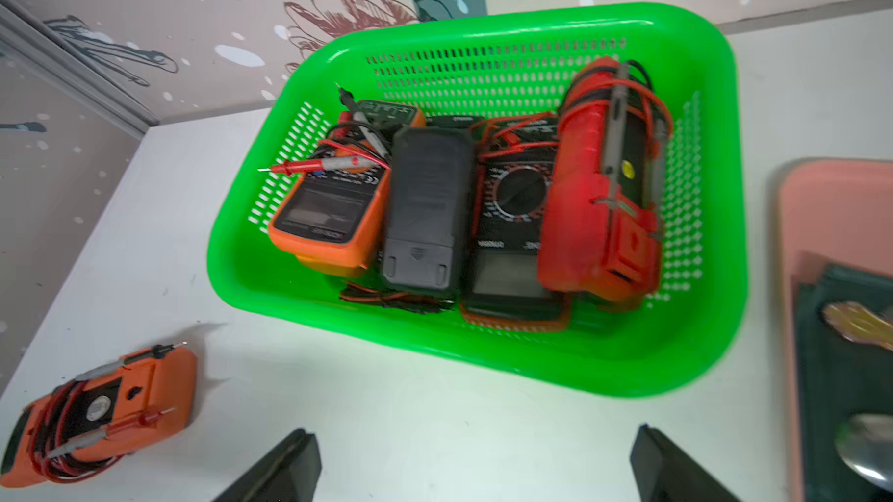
Which side of the pink tray at pixel column 858, row 210 are the gripper jaws on in the image, right or left? -> left
With the pink tray at pixel column 858, row 210 as the reference, is the green basket at pixel column 498, row 65 to its left or right in the image? -> left
Picture-wise, does getting the green basket at pixel column 498, row 65 to the pink tray at pixel column 858, row 210 require moving it down or up? -> down
